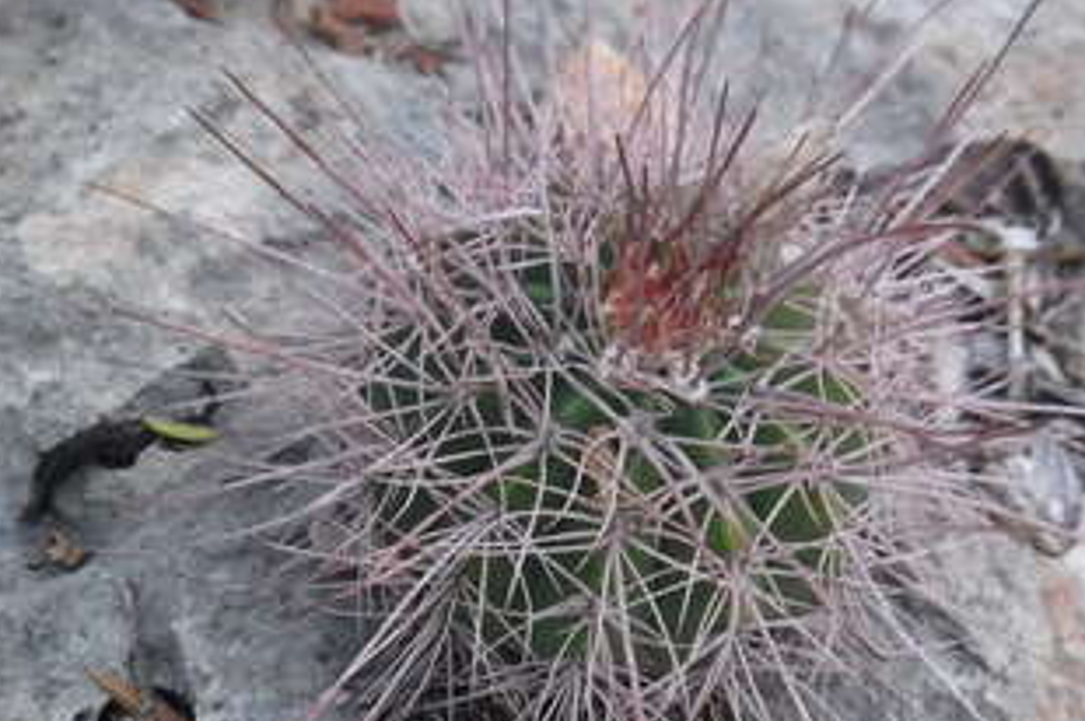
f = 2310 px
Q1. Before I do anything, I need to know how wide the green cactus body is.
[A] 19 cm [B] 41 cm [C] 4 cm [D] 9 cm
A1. [D]

